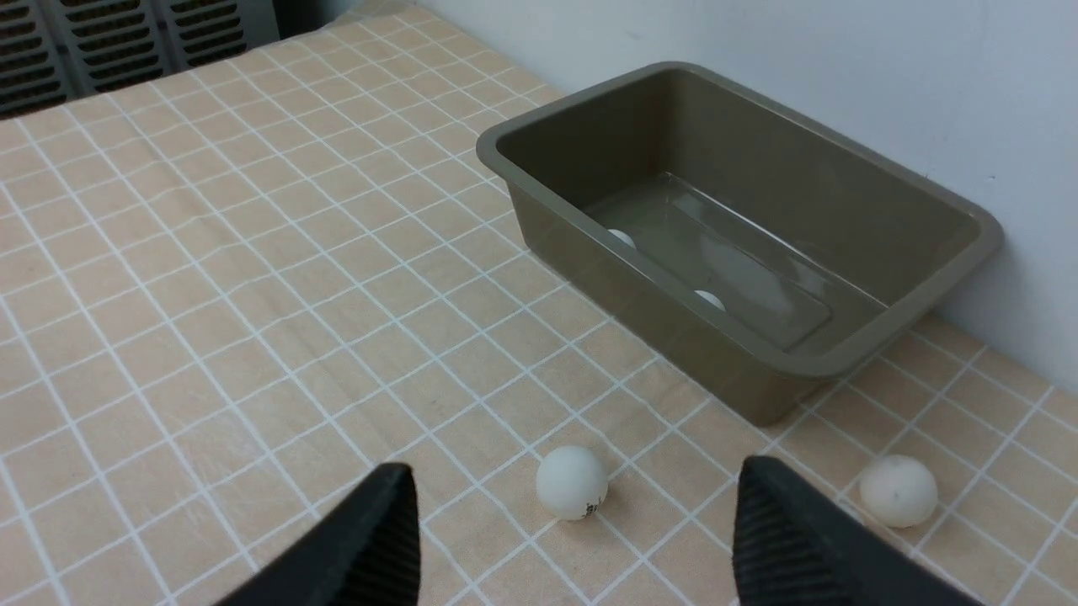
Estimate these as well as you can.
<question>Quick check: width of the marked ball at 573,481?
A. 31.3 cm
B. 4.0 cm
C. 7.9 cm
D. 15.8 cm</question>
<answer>B</answer>
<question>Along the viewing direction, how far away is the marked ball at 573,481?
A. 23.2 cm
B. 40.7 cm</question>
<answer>B</answer>
